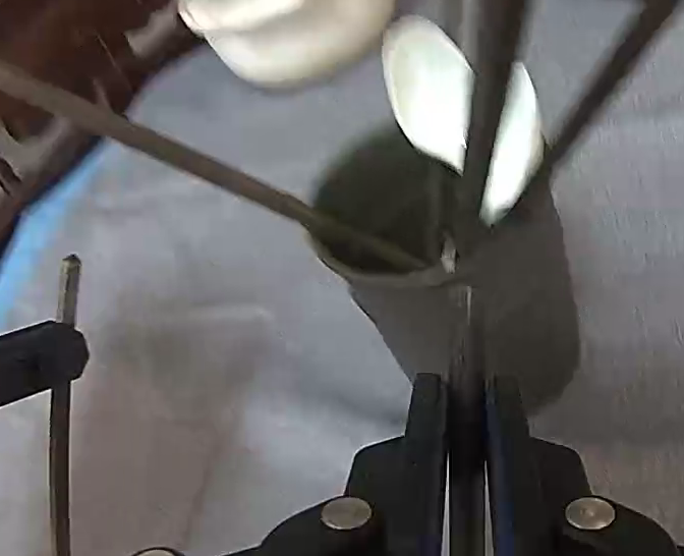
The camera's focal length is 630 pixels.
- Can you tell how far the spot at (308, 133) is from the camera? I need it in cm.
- about 42.0 cm
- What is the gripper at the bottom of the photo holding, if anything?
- It is holding a thin, dark stick or handle between its jaws.
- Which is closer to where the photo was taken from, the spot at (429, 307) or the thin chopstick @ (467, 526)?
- the thin chopstick @ (467, 526)
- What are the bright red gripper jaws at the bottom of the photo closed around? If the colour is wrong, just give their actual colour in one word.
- Black
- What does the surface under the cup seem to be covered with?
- Light grey cloth
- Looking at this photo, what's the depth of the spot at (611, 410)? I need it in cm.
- about 21.8 cm
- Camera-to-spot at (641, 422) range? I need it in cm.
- about 20.9 cm
